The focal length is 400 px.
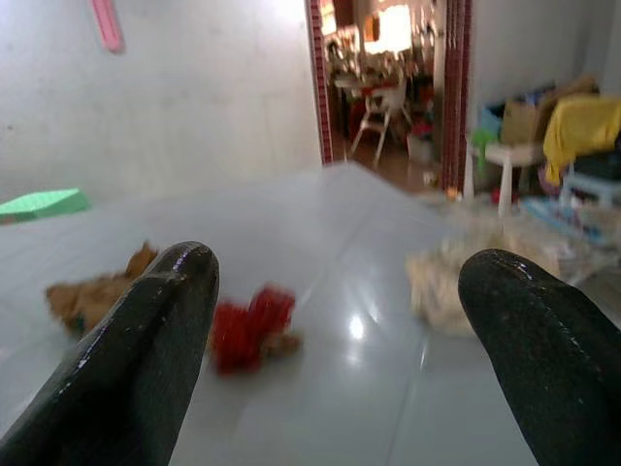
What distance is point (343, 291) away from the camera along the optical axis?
376 mm

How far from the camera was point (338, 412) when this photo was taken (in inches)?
9.76

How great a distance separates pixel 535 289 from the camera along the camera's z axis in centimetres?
7.8

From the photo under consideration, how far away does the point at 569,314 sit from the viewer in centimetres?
7.0

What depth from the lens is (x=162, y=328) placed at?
0.067m

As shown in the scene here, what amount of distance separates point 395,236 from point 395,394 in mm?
250

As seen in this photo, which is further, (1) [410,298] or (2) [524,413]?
(1) [410,298]

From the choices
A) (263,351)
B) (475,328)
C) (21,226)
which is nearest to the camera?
(475,328)

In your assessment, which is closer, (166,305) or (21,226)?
(166,305)

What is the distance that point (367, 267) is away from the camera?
417 mm

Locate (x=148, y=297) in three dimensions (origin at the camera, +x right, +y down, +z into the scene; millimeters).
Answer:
(-30, 12, 71)

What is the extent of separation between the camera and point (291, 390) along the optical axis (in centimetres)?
26.8

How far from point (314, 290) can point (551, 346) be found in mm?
318

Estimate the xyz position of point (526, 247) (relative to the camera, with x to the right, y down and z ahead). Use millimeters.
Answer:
(167, 12, 308)

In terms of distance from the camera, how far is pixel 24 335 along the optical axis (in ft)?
1.193

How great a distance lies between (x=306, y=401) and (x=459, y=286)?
184 mm

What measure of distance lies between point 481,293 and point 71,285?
0.388 m

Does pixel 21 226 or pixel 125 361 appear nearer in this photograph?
pixel 125 361

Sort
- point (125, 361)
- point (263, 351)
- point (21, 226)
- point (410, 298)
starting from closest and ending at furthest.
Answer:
point (125, 361)
point (263, 351)
point (410, 298)
point (21, 226)

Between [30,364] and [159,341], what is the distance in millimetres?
343

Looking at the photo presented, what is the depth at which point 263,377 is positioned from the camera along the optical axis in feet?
0.926

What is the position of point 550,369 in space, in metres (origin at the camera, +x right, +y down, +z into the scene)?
(0.042, 0.024, 0.070)

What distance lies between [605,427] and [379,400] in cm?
20.6
